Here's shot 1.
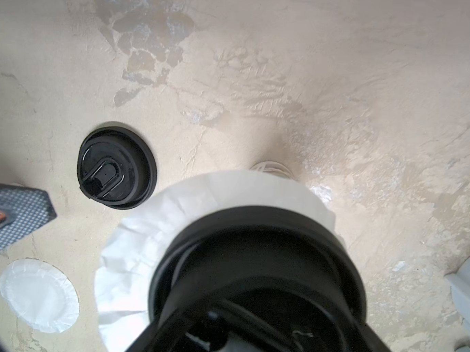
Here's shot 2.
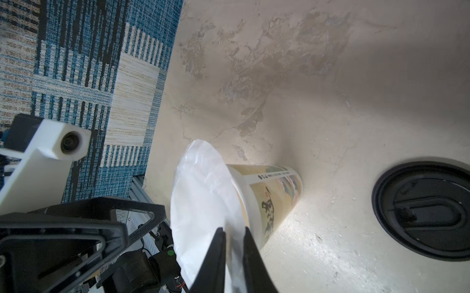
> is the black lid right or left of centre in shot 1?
left
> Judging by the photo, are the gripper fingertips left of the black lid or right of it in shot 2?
left
